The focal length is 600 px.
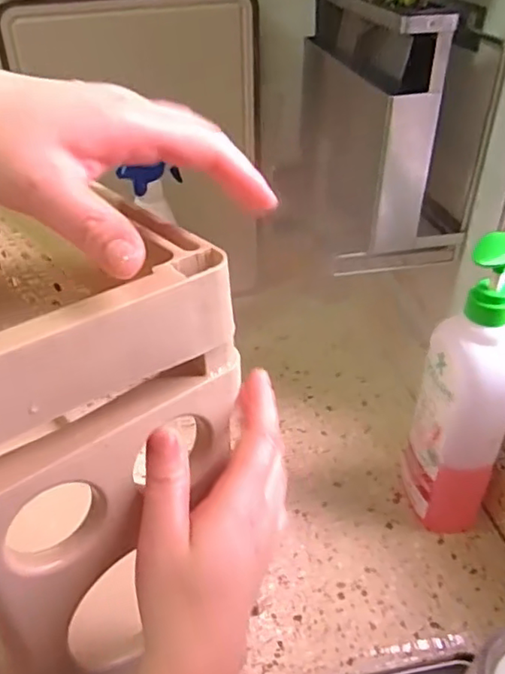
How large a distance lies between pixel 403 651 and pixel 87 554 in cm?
32.9

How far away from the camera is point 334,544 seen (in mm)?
568

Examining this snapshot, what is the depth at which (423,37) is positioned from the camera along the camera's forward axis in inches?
19.65

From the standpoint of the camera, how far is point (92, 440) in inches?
10.30

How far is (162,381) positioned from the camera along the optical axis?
293 mm

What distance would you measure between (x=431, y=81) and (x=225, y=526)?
0.41 metres

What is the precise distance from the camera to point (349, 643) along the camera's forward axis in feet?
1.62

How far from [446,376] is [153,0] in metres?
0.53

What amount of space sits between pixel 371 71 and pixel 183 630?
1.691ft

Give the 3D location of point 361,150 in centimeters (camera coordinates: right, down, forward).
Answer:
(13.3, -23.0, 77.0)

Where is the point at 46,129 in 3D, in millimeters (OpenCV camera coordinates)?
(-81, -81, 237)

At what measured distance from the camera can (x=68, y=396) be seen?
245 millimetres

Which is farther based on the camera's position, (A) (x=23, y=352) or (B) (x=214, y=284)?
(B) (x=214, y=284)

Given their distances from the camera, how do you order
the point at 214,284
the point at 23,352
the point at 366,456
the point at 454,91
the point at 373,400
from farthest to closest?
the point at 373,400
the point at 366,456
the point at 454,91
the point at 214,284
the point at 23,352

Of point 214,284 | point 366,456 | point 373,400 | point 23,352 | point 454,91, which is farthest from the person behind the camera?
point 373,400

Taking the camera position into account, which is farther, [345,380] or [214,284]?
[345,380]

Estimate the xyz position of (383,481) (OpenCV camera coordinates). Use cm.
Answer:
(13.7, 15.2, 63.3)

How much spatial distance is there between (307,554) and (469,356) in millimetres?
234

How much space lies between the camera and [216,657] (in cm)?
25.7

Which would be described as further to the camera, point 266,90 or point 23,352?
point 266,90

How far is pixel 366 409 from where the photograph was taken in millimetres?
721

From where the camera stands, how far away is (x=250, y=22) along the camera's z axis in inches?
29.00

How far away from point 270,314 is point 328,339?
94 millimetres
